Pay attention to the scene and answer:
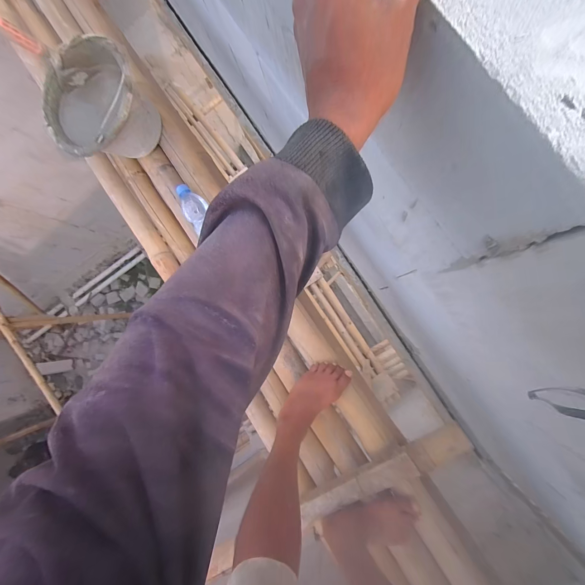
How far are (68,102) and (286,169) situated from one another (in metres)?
0.832

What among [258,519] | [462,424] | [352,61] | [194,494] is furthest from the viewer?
[462,424]

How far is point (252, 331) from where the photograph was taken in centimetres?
15.0

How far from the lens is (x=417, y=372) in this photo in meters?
1.306

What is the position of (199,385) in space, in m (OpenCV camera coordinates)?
(-0.046, 0.046, 0.139)

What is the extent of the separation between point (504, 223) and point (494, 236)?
0.024 meters

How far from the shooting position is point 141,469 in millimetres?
122

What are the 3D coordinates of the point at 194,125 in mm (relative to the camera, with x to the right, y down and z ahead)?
(-857, -1452, 2457)

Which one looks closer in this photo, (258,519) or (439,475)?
(258,519)

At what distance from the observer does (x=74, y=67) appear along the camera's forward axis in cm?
64.7

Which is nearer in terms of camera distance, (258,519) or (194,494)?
(194,494)

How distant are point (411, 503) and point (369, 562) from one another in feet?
0.499

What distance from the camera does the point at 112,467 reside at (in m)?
0.120

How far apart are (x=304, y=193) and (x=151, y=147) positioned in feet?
2.526

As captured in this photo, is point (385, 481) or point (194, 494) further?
point (385, 481)

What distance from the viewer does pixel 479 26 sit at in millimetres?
182

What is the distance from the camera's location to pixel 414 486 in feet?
2.160

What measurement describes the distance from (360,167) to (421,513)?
2.596 feet

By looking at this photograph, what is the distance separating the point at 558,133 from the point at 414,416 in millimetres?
2192

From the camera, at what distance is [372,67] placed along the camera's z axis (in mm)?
172

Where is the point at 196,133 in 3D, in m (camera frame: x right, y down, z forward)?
(-0.853, -1.406, 2.501)

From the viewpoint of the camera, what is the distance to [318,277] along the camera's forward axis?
2.158 meters

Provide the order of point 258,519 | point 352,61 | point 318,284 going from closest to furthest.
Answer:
point 352,61 < point 258,519 < point 318,284
